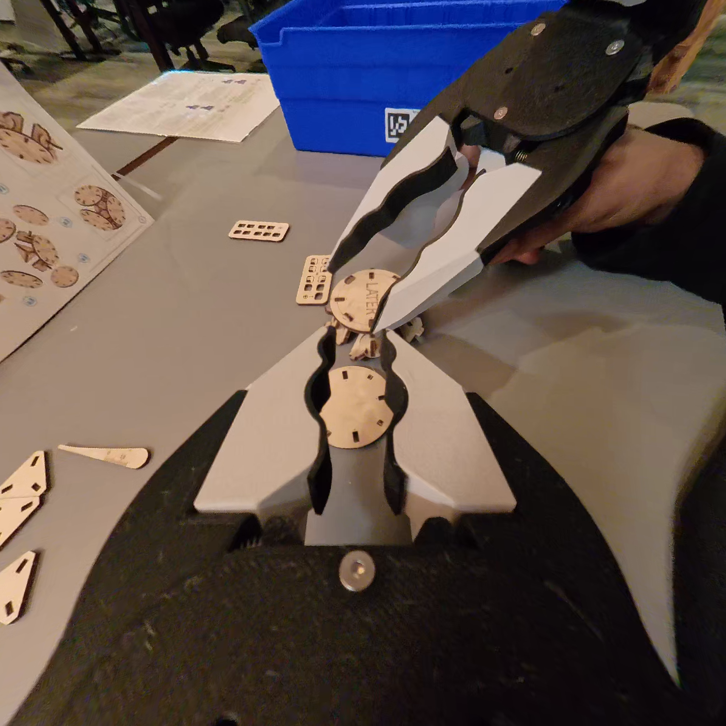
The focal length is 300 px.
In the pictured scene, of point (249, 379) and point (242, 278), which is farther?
point (242, 278)

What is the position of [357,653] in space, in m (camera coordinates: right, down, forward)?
(-0.001, 0.040, 0.042)

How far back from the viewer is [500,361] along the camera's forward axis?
7.74 inches

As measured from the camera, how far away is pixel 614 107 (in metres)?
0.120

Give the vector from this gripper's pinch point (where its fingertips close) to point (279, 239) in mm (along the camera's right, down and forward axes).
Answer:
(-76, -97, 122)

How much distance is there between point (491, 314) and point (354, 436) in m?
0.130

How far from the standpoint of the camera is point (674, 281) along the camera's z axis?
209 millimetres

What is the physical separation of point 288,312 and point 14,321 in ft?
0.678

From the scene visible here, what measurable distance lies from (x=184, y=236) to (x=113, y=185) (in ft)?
0.239

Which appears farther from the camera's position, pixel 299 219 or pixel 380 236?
pixel 299 219

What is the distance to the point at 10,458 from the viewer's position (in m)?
0.188

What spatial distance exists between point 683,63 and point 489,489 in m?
2.892

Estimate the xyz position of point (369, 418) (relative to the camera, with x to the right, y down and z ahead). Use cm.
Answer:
(0.4, 3.3, 17.9)

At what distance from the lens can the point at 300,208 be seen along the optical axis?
11.89 inches

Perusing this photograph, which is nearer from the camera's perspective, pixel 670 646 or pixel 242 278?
pixel 670 646

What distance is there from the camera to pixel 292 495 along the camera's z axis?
6.7cm

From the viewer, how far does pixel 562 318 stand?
0.210m

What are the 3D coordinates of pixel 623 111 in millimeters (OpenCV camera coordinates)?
(100, -97, 117)

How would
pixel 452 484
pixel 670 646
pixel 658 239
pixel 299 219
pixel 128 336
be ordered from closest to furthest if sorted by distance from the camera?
pixel 452 484, pixel 670 646, pixel 658 239, pixel 128 336, pixel 299 219

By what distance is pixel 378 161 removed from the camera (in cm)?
33.6

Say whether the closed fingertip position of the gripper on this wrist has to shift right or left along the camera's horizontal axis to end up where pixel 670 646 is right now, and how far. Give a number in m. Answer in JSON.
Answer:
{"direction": "right", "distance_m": 0.124}

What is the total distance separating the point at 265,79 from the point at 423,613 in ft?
2.250

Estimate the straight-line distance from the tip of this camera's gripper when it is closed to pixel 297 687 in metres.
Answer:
0.127

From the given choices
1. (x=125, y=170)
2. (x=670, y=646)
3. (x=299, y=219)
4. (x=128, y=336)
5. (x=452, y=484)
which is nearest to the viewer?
(x=452, y=484)

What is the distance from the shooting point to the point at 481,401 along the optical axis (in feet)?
0.302

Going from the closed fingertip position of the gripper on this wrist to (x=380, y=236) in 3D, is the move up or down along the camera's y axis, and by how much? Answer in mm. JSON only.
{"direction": "up", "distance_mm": 97}

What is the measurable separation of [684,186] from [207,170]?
0.424 metres
